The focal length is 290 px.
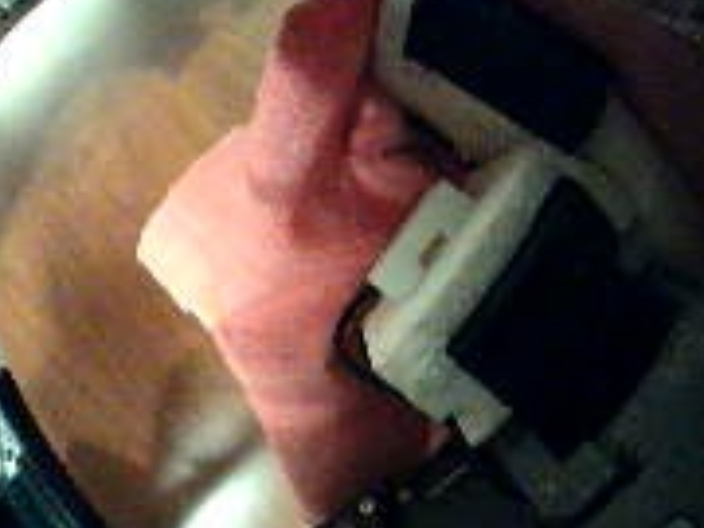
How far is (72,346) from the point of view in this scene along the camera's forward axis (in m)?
0.14

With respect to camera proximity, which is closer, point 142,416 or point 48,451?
point 142,416

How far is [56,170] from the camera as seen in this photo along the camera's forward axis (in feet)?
0.53

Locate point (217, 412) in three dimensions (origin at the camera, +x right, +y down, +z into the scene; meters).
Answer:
(-0.079, 0.089, 0.149)

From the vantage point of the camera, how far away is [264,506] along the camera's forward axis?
142 mm

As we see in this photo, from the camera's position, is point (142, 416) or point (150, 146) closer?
point (142, 416)

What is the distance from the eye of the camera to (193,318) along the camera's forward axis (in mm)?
157

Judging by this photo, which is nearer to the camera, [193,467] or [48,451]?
[193,467]

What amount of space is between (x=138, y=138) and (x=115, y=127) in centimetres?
3.1

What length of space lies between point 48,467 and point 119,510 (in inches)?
7.39

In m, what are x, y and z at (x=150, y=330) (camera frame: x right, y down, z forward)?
(-0.125, 0.039, 0.153)

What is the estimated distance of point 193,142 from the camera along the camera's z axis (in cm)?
17.5

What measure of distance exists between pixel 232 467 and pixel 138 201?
18.8 centimetres

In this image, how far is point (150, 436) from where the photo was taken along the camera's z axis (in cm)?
14.0

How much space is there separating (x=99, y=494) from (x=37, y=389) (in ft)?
0.33

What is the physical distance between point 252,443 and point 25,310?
0.708 feet

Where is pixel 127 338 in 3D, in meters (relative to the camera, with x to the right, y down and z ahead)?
(-0.143, 0.045, 0.150)

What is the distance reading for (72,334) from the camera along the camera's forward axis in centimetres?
14.4

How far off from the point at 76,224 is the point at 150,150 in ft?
0.26

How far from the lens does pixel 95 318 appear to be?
149 mm

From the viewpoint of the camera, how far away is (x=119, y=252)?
15.8 centimetres
